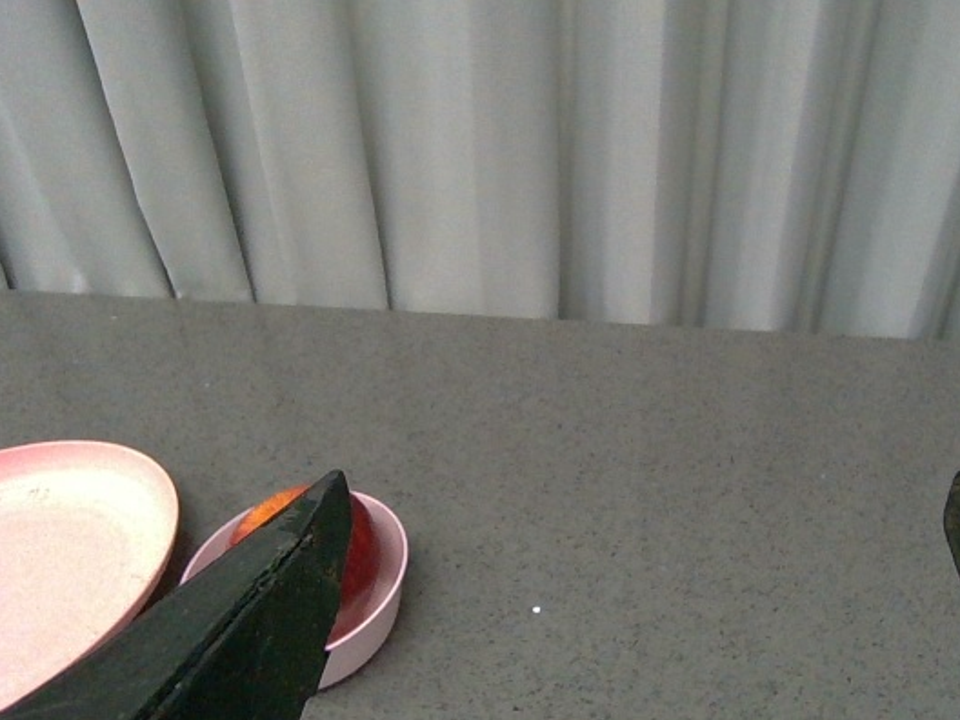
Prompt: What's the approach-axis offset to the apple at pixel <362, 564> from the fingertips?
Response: roughly 210 millimetres

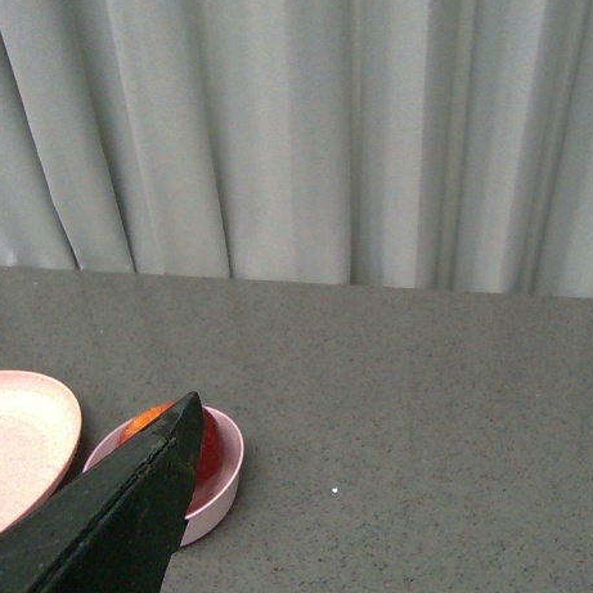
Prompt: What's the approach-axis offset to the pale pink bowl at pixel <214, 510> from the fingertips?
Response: roughly 166 millimetres

